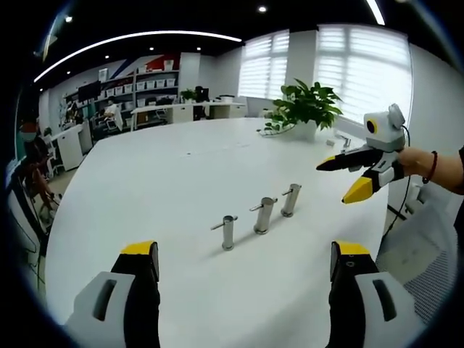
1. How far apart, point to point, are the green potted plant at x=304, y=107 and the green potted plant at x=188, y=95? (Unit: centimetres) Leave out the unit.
304.1
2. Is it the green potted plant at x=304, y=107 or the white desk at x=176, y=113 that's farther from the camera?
white desk
